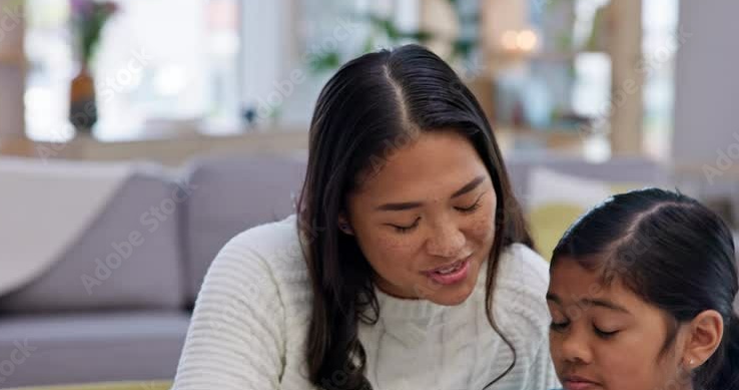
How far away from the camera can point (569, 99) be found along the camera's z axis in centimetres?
560

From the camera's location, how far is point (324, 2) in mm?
7195

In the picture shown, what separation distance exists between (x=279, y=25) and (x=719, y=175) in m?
2.86

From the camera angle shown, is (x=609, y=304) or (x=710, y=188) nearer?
(x=609, y=304)

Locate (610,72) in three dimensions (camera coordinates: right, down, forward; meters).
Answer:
(1.04, -0.53, 5.32)

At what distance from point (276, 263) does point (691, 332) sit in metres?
0.46

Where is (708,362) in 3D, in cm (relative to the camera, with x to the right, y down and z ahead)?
(37, 18, 135)

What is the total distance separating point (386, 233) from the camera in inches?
50.9

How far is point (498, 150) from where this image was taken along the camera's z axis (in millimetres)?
1362

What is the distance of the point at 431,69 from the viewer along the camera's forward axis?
1.34m

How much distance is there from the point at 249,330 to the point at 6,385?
1.75 metres

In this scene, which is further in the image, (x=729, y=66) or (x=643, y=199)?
(x=729, y=66)

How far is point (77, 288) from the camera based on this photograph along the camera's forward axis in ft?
10.8

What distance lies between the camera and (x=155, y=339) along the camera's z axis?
9.98 ft

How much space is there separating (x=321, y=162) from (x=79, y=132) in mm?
3623

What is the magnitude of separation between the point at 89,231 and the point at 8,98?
5.21 ft

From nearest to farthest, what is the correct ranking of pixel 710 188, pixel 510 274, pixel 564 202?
pixel 510 274
pixel 564 202
pixel 710 188

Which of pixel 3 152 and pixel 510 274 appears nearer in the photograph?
pixel 510 274

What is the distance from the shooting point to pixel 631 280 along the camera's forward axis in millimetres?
1238

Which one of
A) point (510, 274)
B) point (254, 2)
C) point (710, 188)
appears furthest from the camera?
point (254, 2)

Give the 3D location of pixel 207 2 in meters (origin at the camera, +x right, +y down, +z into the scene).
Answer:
(-0.94, -1.12, 7.12)

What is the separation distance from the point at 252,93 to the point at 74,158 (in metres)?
2.53

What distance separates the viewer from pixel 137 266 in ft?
11.0
